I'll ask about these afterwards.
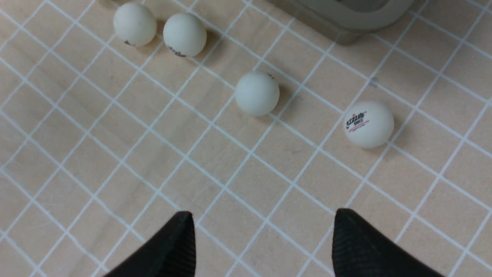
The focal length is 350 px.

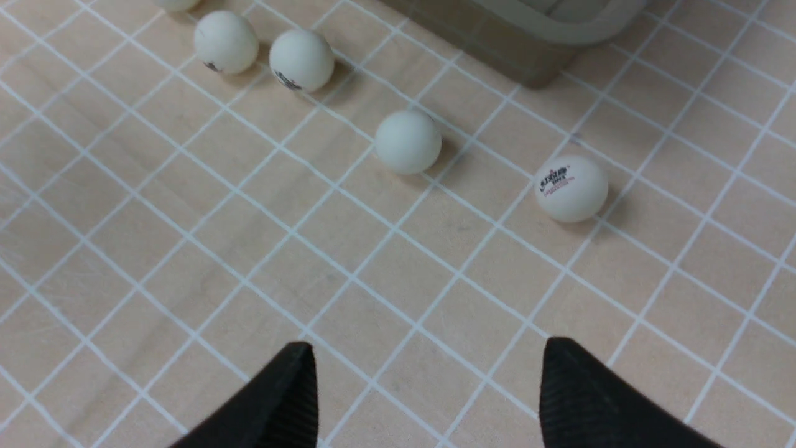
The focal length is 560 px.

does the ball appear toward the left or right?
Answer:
right
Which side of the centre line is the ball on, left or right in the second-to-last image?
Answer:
right
